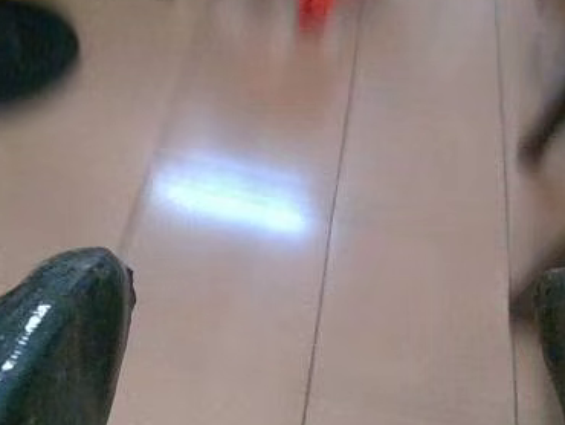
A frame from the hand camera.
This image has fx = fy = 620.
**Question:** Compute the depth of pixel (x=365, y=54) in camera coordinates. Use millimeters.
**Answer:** roughly 1274mm

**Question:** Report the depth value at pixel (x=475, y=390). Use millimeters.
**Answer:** roughly 867mm

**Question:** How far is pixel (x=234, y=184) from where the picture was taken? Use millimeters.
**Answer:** roughly 1012mm

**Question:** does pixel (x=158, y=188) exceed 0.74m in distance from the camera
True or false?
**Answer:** true

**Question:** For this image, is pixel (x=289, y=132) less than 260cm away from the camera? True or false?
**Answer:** true

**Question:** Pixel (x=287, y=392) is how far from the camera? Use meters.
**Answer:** roughly 0.838m

